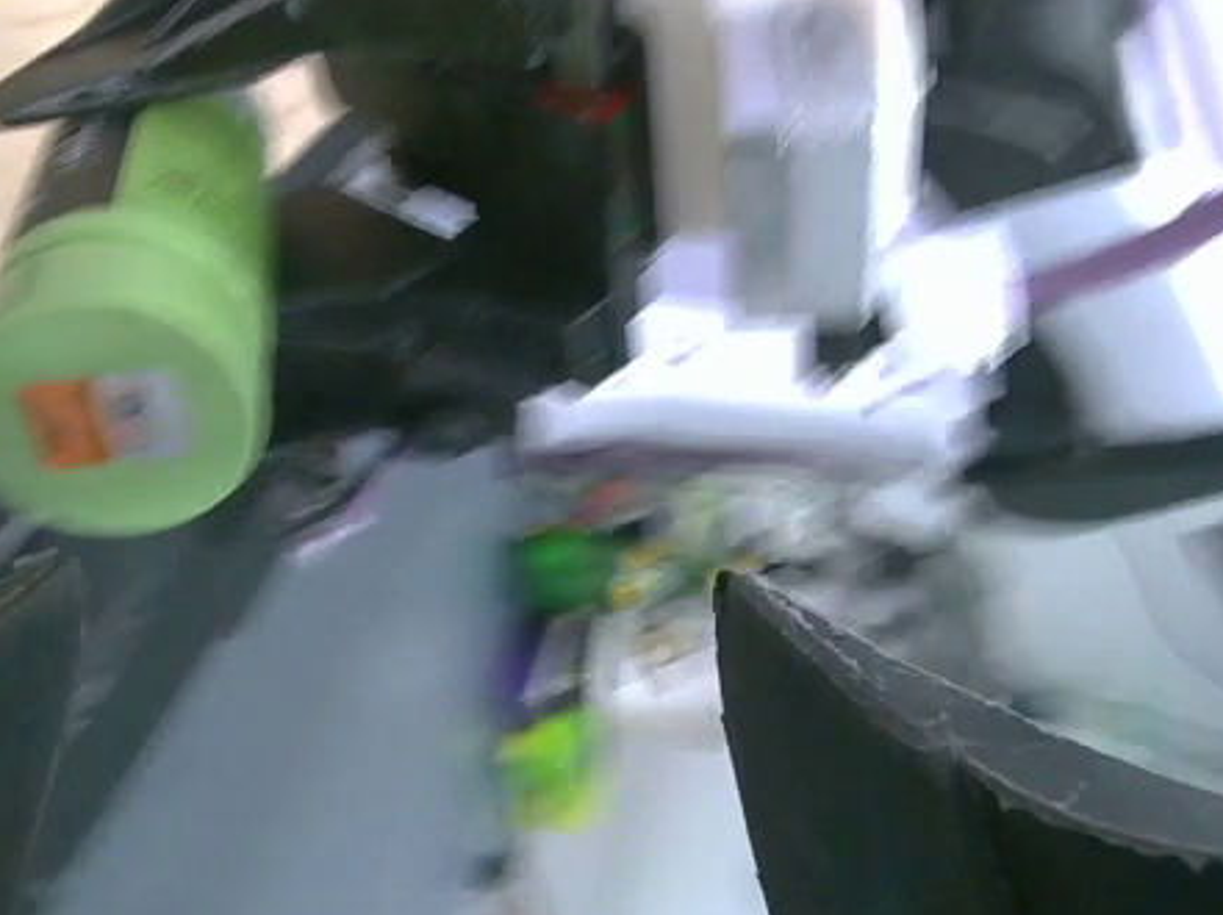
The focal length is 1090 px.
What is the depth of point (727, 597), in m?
0.138
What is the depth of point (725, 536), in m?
0.875
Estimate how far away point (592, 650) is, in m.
0.905
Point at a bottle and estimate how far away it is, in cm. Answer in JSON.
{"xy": [112, 375], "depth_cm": 17.1}
